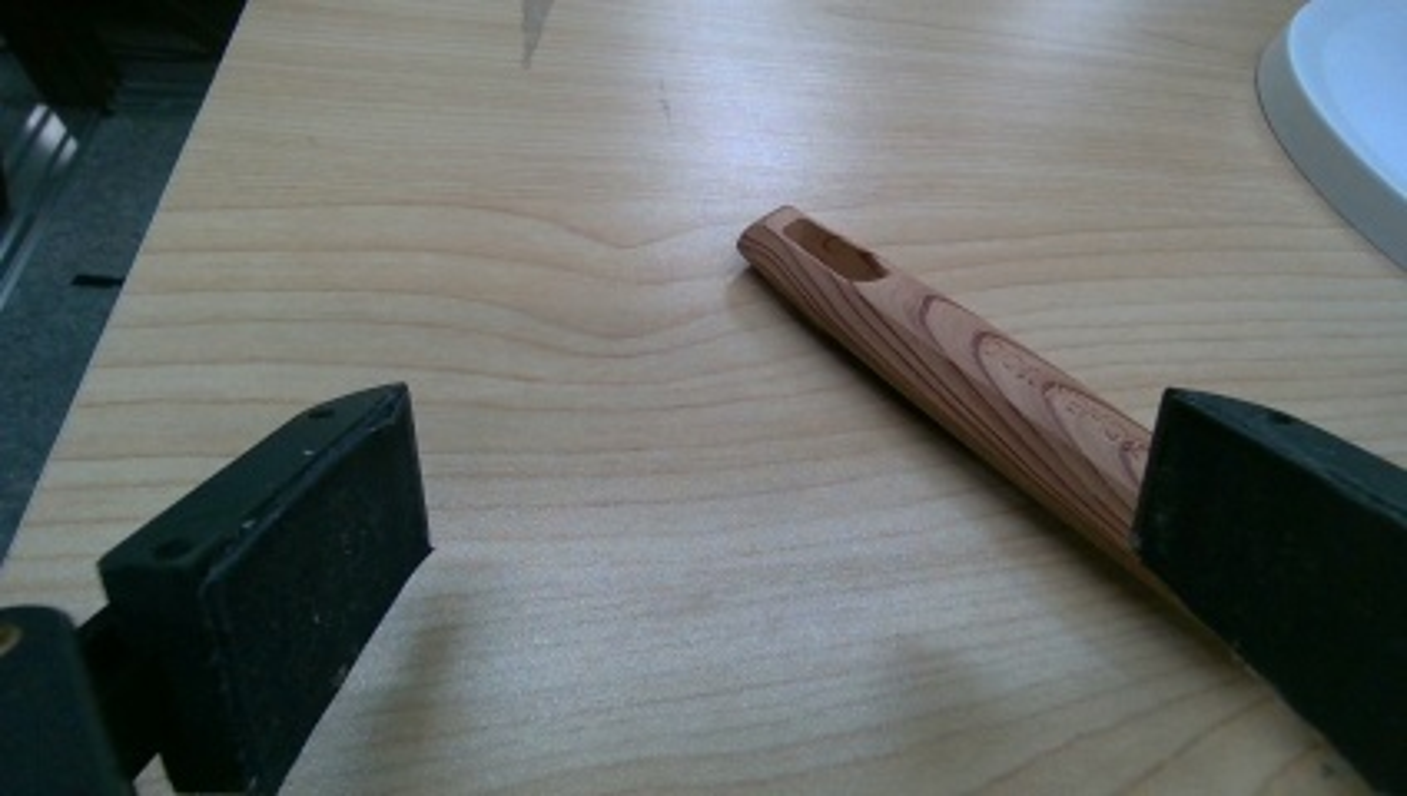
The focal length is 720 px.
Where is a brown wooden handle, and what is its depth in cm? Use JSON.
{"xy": [1063, 442], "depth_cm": 11.9}
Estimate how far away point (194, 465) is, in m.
0.12
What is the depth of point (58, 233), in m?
0.88
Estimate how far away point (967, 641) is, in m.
0.11
